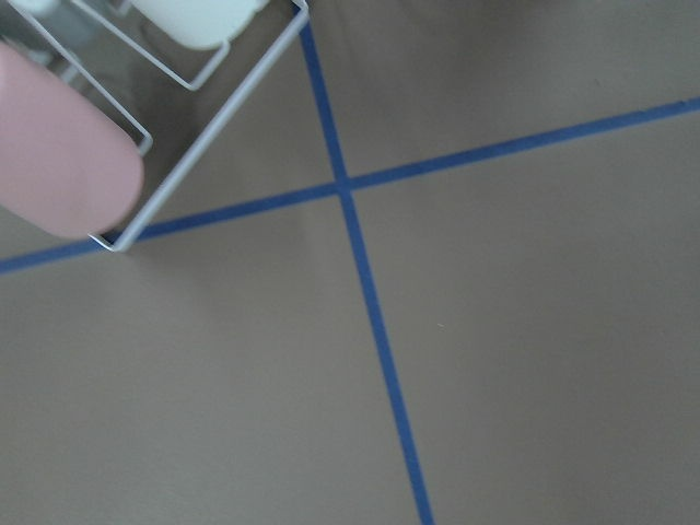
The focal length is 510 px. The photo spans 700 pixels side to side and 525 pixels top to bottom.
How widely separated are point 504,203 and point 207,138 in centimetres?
22.9

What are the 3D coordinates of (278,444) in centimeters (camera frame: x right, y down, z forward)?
(-5.4, 13.5, 38.0)

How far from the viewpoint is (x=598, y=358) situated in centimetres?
38.3

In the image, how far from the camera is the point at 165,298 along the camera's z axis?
38.1 centimetres

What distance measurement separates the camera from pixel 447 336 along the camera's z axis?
38.3cm

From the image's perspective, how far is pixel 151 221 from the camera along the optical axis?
1.250 ft

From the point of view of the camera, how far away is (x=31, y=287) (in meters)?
0.379

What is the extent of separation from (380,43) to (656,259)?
0.266m

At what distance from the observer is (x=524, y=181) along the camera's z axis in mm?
384

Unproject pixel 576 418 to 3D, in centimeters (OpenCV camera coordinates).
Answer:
(17.1, 11.6, 38.3)

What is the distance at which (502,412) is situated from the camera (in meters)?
0.382

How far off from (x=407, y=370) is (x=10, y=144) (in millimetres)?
284

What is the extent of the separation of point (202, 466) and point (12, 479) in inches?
5.67

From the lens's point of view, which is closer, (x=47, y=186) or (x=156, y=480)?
(x=47, y=186)

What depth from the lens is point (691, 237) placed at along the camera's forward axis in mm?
385

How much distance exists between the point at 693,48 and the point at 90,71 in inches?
18.09

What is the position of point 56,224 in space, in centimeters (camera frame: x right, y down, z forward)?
(-16.9, -2.3, 29.2)

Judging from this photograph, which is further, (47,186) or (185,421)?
(185,421)

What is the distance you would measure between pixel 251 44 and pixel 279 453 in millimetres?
308

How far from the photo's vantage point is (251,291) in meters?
0.381

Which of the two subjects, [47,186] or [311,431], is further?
[311,431]
